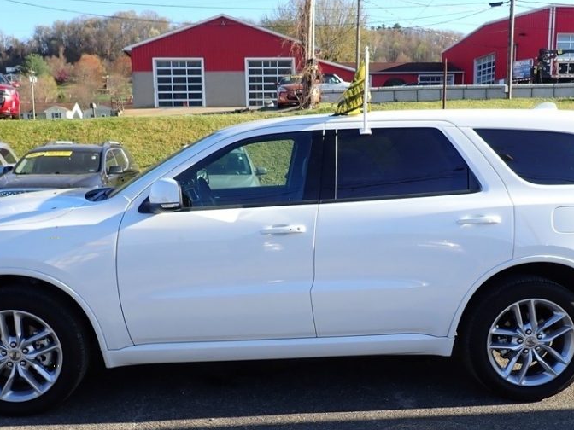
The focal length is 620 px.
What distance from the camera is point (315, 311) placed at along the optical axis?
3.83 metres

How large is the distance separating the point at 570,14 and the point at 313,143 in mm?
47195

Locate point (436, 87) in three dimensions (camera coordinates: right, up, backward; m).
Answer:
(6.53, 5.58, -27.65)

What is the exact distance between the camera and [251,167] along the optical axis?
14.7 ft

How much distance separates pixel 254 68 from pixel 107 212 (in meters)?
37.4

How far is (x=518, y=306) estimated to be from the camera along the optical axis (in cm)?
398

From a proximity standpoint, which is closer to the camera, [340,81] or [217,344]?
[217,344]

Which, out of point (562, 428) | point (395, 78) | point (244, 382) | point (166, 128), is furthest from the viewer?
point (395, 78)

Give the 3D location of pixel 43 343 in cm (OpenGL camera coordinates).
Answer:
(-153, -80, -388)

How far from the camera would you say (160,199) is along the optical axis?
146 inches

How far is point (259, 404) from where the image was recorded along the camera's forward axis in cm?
400

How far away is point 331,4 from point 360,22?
1403 cm

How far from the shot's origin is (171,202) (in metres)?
3.73

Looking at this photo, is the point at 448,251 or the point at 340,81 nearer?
the point at 448,251

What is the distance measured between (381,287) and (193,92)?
37729 millimetres

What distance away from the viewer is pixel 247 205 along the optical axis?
3917mm

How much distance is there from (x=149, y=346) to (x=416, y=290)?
1.70 metres

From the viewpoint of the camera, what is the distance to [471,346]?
3.95 metres

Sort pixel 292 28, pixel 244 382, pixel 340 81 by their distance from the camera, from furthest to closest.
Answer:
pixel 340 81, pixel 292 28, pixel 244 382

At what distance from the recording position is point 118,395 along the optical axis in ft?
13.7

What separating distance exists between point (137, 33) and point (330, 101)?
51.9m

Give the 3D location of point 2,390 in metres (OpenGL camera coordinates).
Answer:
(-1.77, -1.09, -3.84)

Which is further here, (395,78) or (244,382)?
(395,78)
